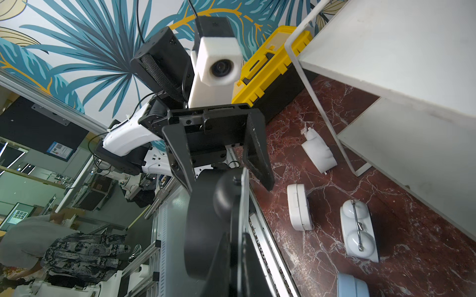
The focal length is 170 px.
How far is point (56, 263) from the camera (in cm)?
173.0
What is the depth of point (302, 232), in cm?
41.7
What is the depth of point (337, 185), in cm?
41.4
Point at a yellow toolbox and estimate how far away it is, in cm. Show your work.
Position in the image: (268, 86)
Opposite edges: (253, 55), (297, 94)
Apparent size = √((297 - 253)² + (94 - 55)²) = 59 px
Real size ≈ 21.8 cm
Depth = focal length × real size / apparent size = 170 × 21.8 / 59 = 62.8 cm
